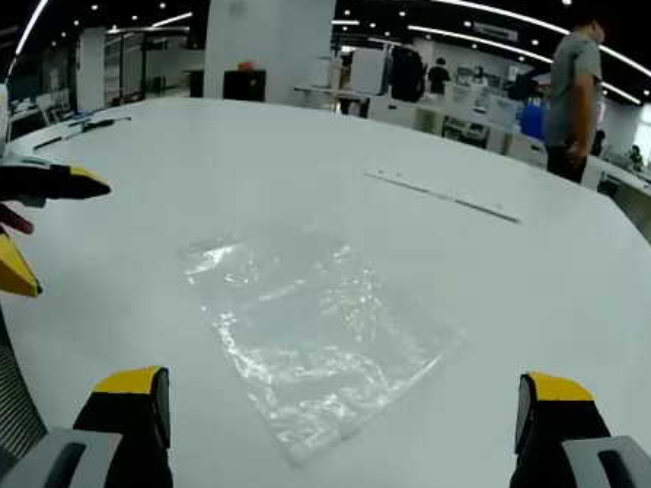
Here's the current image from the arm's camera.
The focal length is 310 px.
1. Estimate depth: the long thin pale strip seen at 443,197.
0.51 metres
2. How far from the camera would you say the spot at pixel 232,26 is?
2.08 metres
3. For this image, is the camera closer to the spot at pixel 319,0 or not, when compared with the spot at pixel 179,66? (yes/no)
yes
4. Would you say the spot at pixel 398,124 or the spot at pixel 99,61 is farther from the camera?
the spot at pixel 99,61
